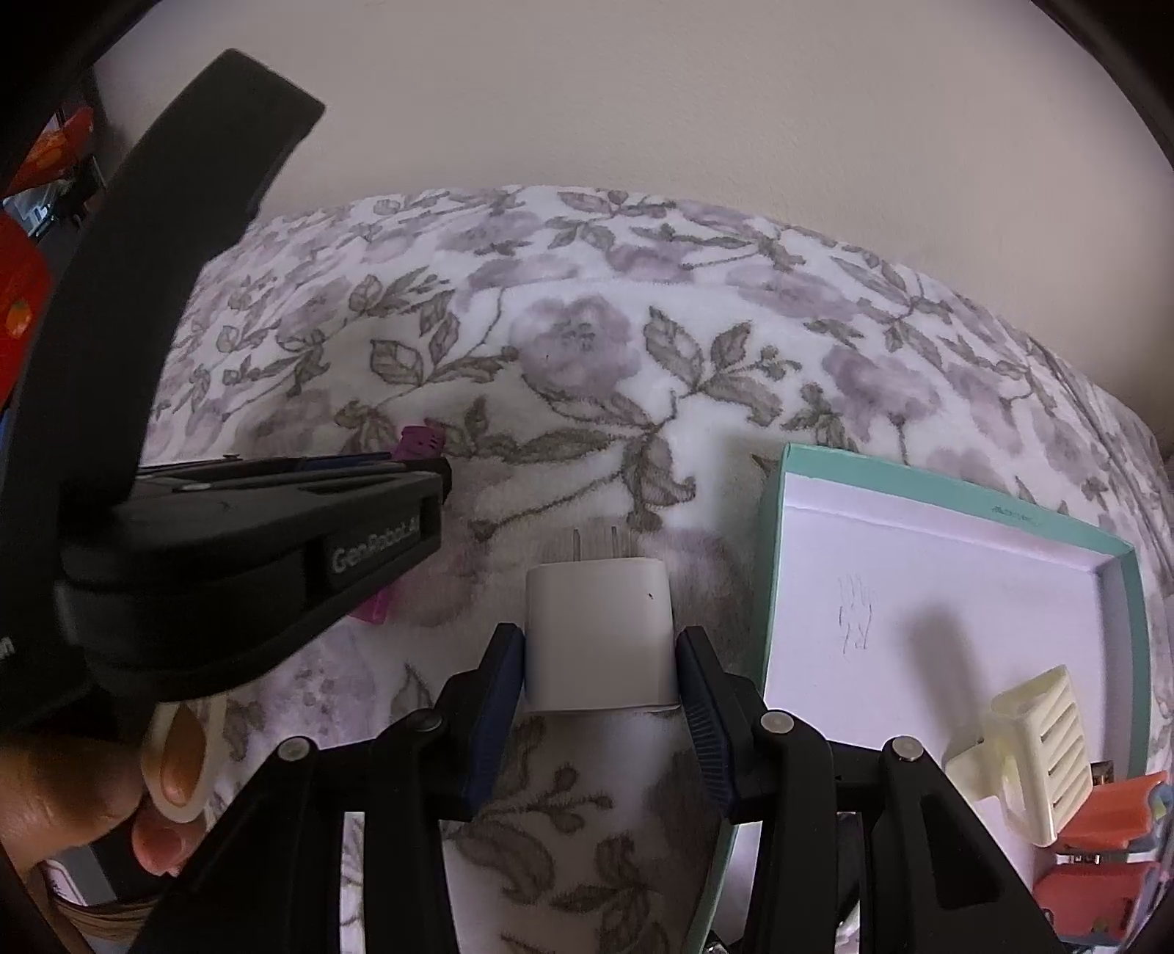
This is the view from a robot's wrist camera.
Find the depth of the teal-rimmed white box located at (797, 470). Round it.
About 14 cm.
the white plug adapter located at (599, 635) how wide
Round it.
About 4 cm.
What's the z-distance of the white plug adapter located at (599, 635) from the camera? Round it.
About 11 cm.
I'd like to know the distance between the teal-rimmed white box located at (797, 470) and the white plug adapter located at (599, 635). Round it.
About 9 cm.
